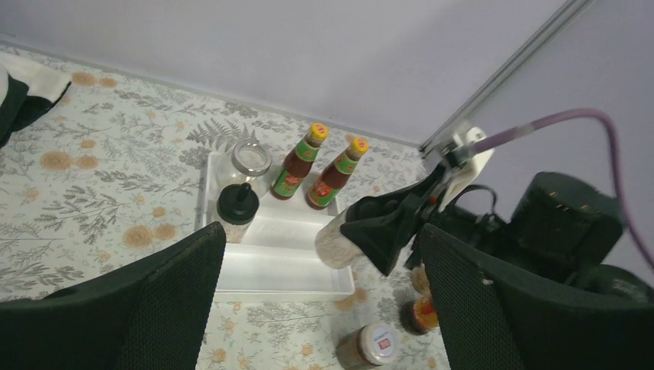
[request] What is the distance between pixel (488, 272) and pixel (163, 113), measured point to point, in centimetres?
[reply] Roughly 71.7 cm
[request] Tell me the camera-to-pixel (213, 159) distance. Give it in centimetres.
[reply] Roughly 64.6 cm
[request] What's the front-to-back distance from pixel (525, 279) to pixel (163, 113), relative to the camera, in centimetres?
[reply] Roughly 58.5 cm
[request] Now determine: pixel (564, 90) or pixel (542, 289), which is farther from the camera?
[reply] Pixel (564, 90)
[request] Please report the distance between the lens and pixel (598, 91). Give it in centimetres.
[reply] Roughly 68.5 cm
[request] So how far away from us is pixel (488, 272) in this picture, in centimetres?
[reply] Roughly 9.1 cm
